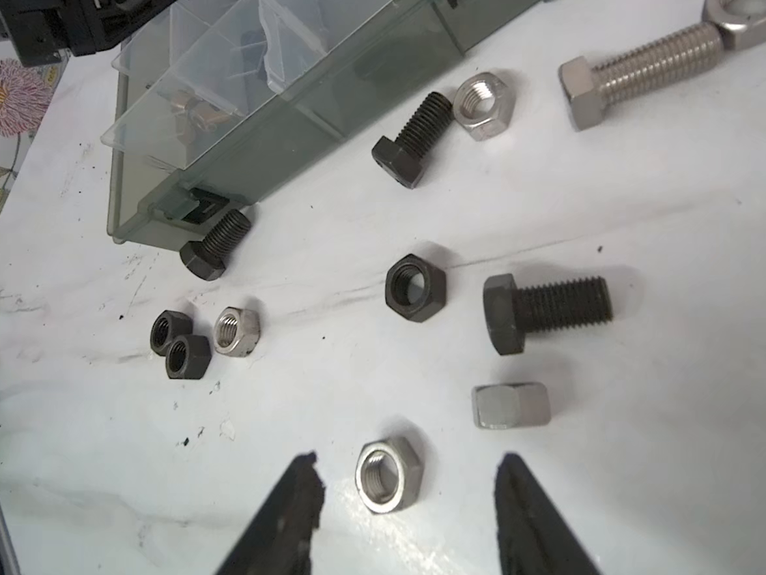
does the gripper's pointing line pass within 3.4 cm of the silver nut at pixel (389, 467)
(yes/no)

No

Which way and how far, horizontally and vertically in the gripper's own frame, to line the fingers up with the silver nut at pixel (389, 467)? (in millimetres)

Left: 3 mm; down: 74 mm

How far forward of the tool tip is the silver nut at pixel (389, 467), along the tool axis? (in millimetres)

~56 mm

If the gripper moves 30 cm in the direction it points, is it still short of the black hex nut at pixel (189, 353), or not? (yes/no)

No

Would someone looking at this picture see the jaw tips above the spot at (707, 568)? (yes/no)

Yes

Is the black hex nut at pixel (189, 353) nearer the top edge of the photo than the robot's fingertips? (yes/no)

Yes

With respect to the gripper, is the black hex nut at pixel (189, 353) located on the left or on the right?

Left

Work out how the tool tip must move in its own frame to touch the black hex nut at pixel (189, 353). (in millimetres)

Left: 117 mm; down: 84 mm; forward: 130 mm

